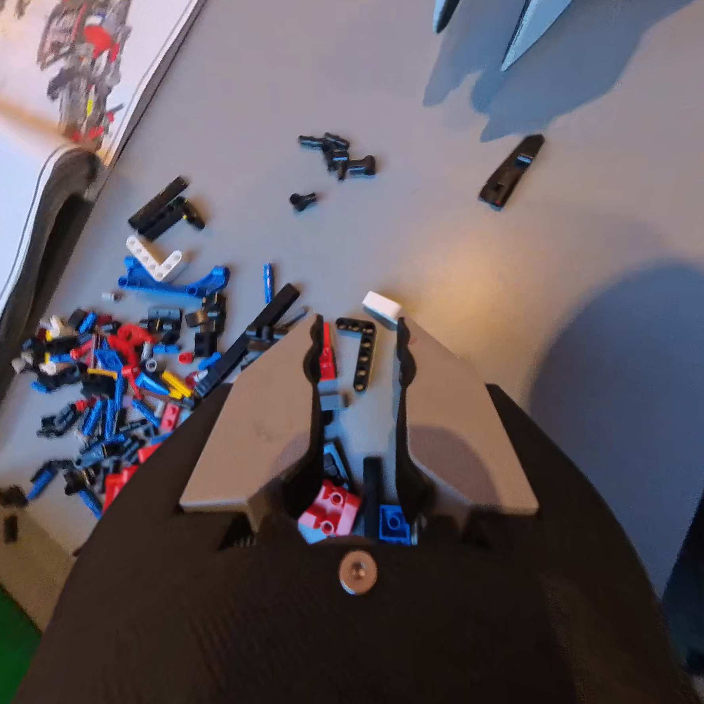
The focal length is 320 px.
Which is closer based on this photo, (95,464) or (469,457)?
(469,457)

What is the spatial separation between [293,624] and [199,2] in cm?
34.8

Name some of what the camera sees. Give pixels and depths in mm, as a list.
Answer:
- black L-shaped beam (362, 349): 177 mm
- white brick (381, 304): 173 mm

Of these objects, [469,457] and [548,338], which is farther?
[548,338]

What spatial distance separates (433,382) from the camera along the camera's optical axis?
94 millimetres

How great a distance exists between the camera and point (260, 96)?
212 mm

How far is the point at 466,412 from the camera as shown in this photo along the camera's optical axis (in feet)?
0.27

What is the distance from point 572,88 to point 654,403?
0.572 feet

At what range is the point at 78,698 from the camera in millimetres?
40

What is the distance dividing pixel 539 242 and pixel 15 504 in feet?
1.18

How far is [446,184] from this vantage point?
182mm

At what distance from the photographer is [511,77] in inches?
7.04

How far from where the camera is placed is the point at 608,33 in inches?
6.67

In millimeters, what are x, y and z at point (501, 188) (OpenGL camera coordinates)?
(82, 88, -169)

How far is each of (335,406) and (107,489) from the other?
0.498 feet

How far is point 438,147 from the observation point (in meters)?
0.18

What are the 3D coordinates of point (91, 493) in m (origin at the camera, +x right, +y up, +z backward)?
(-0.162, -0.089, -0.208)

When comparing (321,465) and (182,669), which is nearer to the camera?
(182,669)
